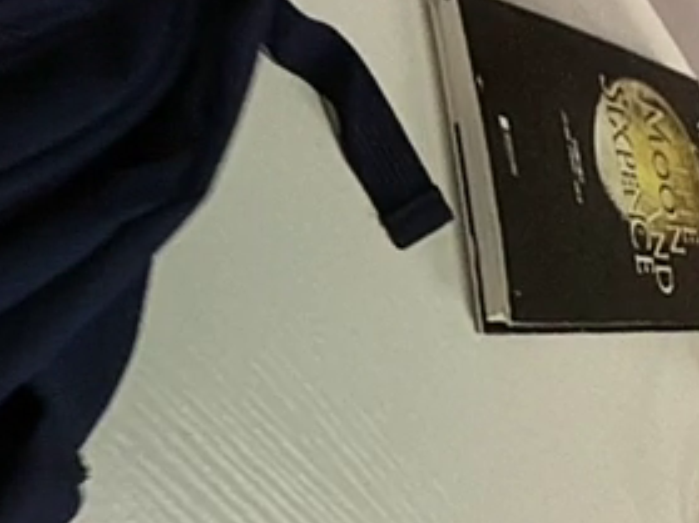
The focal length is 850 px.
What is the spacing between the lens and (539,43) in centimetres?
38.7

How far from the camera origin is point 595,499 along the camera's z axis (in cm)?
36.5

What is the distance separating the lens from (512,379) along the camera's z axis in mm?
347

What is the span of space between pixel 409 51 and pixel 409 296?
0.108 m

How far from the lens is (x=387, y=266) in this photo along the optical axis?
12.49 inches

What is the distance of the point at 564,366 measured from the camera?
0.371 meters

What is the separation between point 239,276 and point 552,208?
0.496ft

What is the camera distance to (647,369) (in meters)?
0.412

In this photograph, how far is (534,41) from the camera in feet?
1.266

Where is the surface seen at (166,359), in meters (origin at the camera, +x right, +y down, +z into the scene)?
(-0.055, 0.030, 0.254)

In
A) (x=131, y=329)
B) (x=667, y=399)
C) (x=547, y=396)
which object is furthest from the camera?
(x=667, y=399)

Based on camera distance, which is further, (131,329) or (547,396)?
(547,396)

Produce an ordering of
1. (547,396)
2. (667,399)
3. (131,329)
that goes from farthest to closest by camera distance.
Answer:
(667,399) > (547,396) > (131,329)

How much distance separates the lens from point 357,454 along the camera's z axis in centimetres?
28.9

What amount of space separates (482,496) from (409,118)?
6.03 inches

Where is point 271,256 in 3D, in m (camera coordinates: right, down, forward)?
(-0.026, -0.002, 0.287)

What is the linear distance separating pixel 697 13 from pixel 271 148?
1.194 feet

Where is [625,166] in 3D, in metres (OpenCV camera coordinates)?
(0.136, -0.047, 0.405)

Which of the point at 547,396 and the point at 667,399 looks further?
the point at 667,399

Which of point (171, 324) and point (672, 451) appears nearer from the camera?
point (171, 324)

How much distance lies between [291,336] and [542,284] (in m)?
0.116

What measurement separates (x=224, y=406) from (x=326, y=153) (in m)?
0.104

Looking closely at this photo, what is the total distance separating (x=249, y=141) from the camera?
0.955ft
